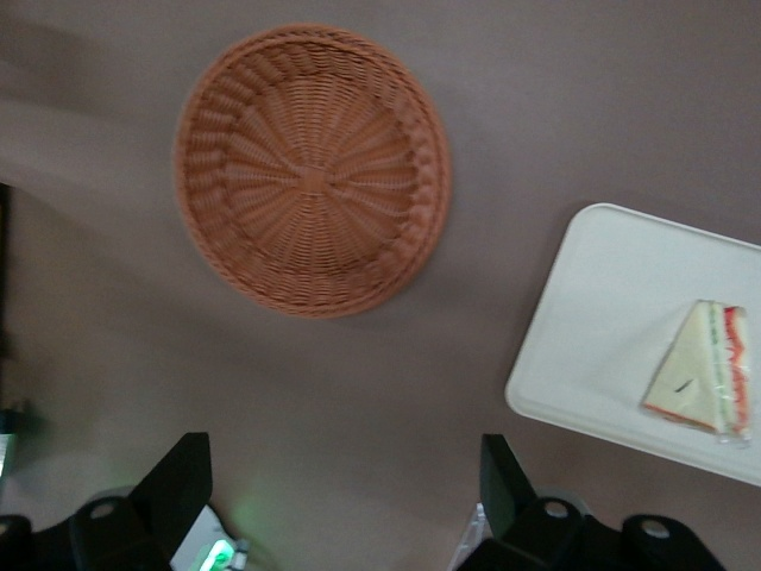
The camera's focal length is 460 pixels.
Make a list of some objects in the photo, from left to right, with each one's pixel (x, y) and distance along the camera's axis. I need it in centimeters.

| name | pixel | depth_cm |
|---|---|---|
| brown wicker basket | [312, 165] | 50.2 |
| white tray | [621, 284] | 51.1 |
| wrapped sandwich | [702, 381] | 51.6 |

